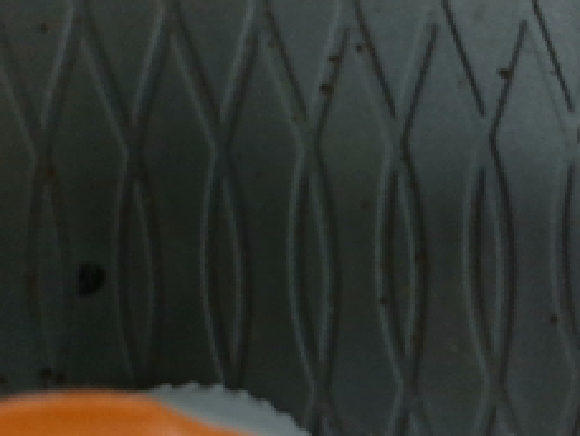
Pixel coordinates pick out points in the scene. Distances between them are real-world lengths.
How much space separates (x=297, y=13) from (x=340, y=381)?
42 mm

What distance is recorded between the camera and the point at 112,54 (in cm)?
8.8

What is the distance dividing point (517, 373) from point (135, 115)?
0.172 ft

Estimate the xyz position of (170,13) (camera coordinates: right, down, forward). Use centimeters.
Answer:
(-1.3, -2.3, 8.8)

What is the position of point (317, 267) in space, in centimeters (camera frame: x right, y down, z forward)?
(0.3, 0.6, 8.8)

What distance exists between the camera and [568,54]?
0.289 ft

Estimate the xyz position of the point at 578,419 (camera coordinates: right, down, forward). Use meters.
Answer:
(0.033, 0.023, 0.088)

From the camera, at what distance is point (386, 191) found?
0.289 ft

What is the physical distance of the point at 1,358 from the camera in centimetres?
8.7

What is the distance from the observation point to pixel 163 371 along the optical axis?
0.288 ft

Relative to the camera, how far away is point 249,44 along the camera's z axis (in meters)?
0.088

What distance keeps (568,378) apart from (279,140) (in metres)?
0.043

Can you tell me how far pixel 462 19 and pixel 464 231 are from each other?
24 millimetres

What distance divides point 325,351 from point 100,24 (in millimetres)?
44

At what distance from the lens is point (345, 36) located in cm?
8.8

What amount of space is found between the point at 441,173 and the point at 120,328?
0.132 ft

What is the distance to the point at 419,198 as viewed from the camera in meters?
0.088

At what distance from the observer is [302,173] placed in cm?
8.8
